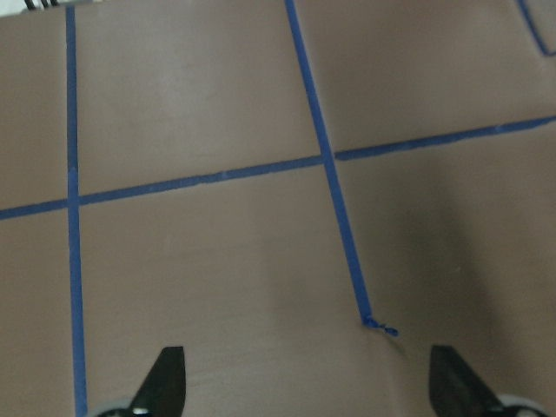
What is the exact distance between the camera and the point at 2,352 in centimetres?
33.3

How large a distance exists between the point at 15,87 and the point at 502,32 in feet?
1.656

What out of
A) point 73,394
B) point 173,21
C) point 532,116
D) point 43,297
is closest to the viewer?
point 73,394

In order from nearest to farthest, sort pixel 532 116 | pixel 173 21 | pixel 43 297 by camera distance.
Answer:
pixel 43 297 < pixel 532 116 < pixel 173 21

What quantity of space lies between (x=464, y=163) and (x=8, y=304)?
0.423m

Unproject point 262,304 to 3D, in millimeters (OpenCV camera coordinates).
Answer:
(-15, 79, 339)

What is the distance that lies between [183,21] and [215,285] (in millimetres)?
284

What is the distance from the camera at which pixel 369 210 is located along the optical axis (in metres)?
0.361

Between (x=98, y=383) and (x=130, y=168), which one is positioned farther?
(x=130, y=168)

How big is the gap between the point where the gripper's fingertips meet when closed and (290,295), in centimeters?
18.1

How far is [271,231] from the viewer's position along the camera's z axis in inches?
14.06

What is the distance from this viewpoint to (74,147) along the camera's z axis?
387 mm

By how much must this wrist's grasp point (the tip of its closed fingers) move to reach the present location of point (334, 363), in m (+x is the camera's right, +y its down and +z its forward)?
(0.031, 0.066, 0.164)

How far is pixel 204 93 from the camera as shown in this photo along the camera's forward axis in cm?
40.2

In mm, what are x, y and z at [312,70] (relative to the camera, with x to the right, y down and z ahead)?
(32, -141, 407)

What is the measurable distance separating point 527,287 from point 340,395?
0.181 metres

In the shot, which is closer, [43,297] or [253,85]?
[43,297]

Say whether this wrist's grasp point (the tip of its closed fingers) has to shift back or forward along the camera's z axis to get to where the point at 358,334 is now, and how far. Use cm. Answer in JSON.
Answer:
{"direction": "forward", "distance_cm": 17.0}

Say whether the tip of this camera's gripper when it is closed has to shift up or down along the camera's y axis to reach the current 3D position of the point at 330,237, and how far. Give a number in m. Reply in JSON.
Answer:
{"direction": "up", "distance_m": 0.033}

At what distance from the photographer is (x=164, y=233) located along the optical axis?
359 mm

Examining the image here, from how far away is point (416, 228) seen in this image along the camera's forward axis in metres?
0.355

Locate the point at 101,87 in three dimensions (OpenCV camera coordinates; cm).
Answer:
(-18.1, -12.4, 40.7)

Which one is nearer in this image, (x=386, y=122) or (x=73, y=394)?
(x=73, y=394)

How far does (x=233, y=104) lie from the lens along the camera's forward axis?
1.303 ft

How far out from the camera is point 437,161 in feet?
1.226

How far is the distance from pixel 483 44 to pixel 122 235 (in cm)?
40.3

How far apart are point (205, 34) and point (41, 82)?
175 millimetres
